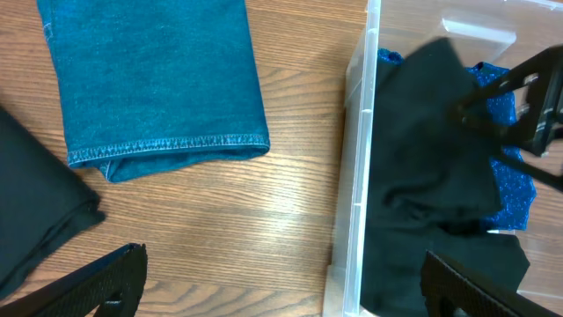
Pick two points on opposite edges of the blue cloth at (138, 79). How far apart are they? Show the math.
Actual span ≈ 21.7 cm
Endpoints: (60, 94), (254, 59)
Apparent span = sqrt((254 - 60)^2 + (94 - 59)^2) = 197 px
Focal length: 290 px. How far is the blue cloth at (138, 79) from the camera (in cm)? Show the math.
Distance = focal length * actual span / apparent span = 290 * 21.7 / 197 = 31.9 cm
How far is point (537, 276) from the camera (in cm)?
36.5
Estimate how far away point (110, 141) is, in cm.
29.4
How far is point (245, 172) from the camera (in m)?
0.359
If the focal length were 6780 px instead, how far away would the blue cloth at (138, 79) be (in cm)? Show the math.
Distance = focal length * actual span / apparent span = 6780 * 21.7 / 197 = 746.8 cm
